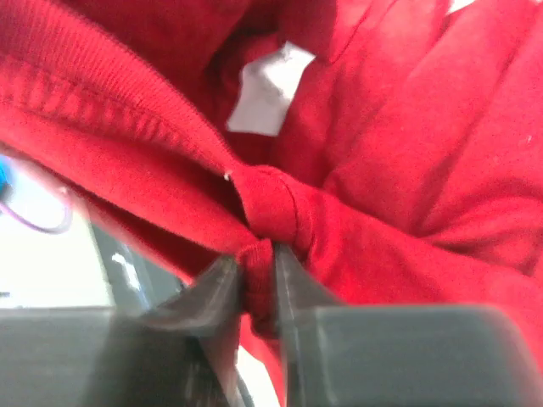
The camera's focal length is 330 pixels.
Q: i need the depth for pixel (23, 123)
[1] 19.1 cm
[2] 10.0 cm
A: 2
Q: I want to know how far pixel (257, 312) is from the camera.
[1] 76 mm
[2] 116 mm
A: 2
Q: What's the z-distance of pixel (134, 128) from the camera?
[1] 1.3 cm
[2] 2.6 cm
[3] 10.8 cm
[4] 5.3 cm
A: 3
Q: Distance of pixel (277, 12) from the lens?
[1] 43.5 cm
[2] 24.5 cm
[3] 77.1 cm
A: 2
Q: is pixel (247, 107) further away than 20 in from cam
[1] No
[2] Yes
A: 1
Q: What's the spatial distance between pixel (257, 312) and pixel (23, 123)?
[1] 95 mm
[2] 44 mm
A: 1
